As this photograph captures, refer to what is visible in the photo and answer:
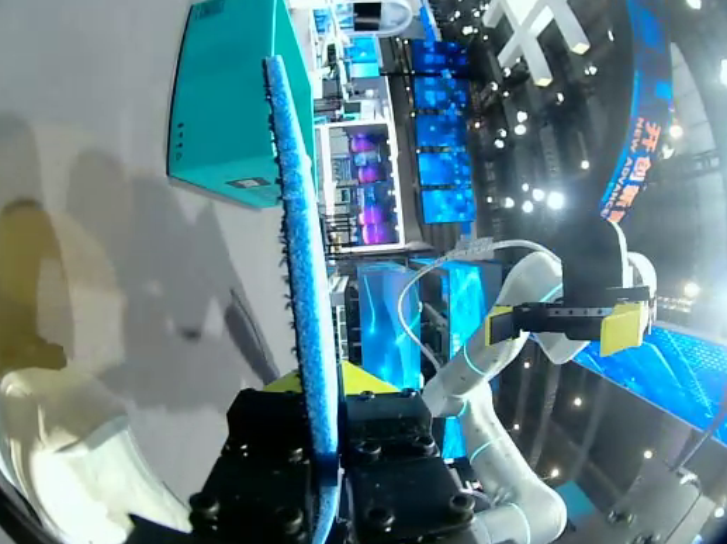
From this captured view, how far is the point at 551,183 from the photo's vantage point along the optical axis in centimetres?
449.3

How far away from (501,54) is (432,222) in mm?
4087

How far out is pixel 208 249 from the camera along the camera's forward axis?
40.0 cm

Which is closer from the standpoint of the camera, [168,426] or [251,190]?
[168,426]

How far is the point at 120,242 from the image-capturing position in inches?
8.23

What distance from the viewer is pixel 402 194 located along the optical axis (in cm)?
622.8

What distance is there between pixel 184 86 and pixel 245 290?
0.378 meters

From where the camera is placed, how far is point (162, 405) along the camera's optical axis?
0.246 metres

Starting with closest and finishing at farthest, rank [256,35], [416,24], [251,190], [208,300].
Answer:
1. [256,35]
2. [208,300]
3. [251,190]
4. [416,24]

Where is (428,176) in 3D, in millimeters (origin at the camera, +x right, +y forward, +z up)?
(1427, 6144, 2059)

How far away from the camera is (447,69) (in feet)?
18.498

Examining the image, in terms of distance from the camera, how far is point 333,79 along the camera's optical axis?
5223 millimetres

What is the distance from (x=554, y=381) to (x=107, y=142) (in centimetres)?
624.5

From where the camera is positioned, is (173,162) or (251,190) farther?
(251,190)

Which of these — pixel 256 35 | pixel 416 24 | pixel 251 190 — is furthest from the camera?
pixel 416 24

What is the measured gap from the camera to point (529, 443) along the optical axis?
4.946m

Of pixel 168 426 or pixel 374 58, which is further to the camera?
pixel 374 58

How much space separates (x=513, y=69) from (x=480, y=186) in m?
2.810

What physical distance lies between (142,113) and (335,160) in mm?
6224

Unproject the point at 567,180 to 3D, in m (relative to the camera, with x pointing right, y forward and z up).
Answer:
(3.581, 4.110, 1.510)

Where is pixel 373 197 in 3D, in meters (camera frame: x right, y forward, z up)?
(0.216, 6.162, 1.571)

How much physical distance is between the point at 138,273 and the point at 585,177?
544.4cm

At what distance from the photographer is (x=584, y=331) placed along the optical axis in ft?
0.690
